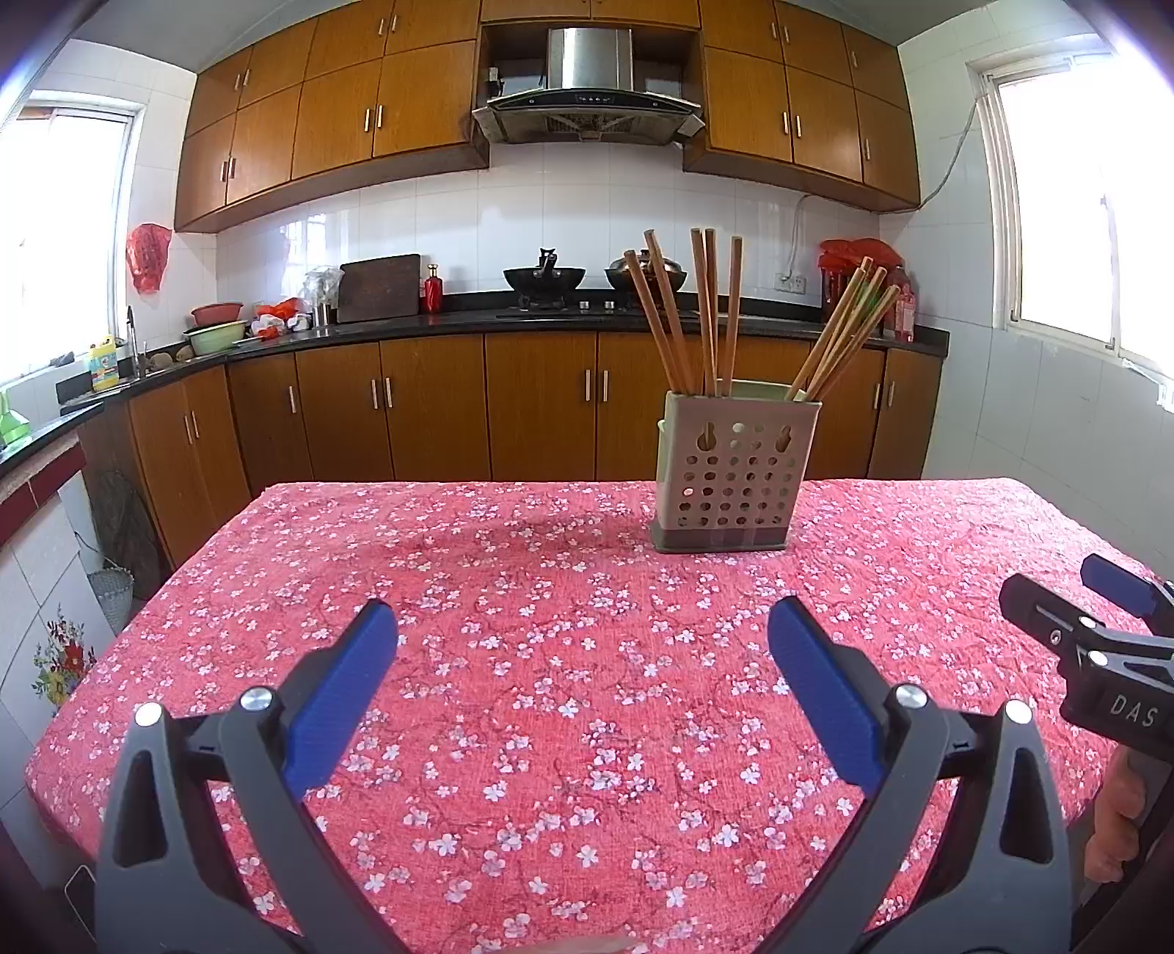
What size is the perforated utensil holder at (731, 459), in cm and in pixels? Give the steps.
True span ≈ 15.3 cm
Opposite edges: (726, 551), (742, 381)
Span in the image = √((742 - 726)² + (551 - 381)²) = 171 px
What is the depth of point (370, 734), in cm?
19.9
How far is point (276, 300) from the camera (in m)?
1.80
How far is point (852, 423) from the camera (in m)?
1.57
